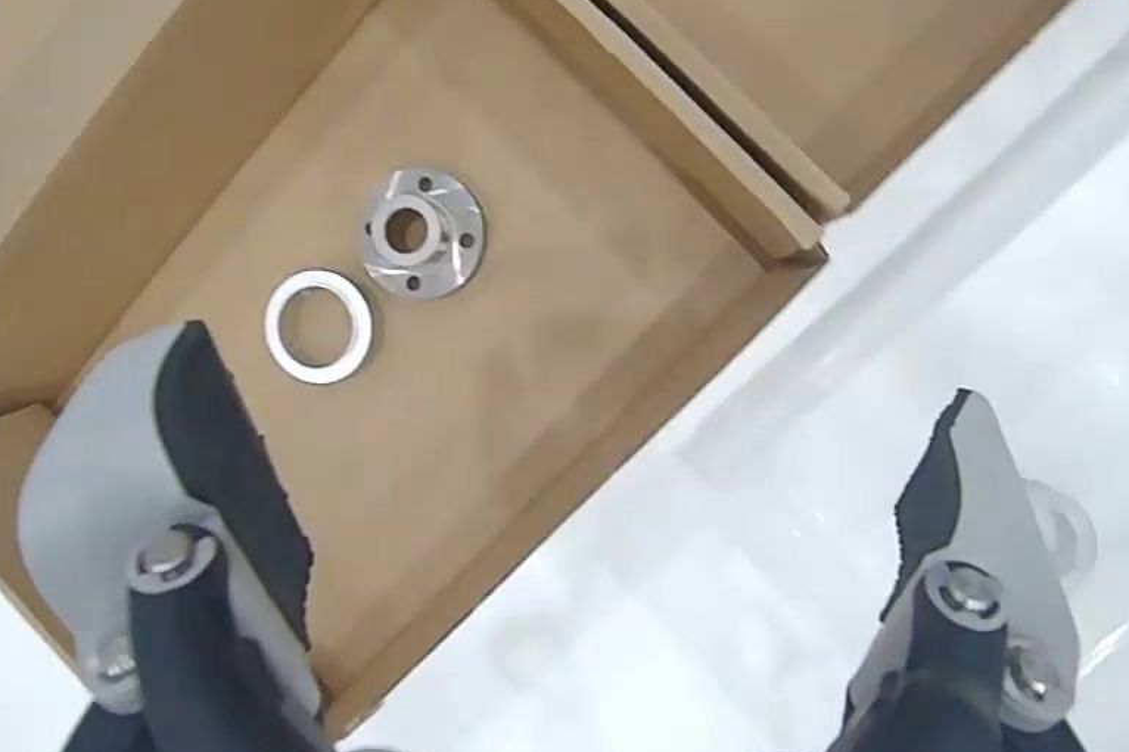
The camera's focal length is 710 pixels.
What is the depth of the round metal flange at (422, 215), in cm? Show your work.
Physical size ~ 5.6 cm
Edges: (422, 168), (422, 298)
Size in pixels = 298 - 168 = 130 px
Distance from the camera = focal length * physical size / size in pixels = 710 * 5.6 / 130 = 30.6 cm
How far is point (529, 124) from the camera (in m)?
0.296
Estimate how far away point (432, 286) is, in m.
0.302
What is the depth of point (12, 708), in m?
0.364
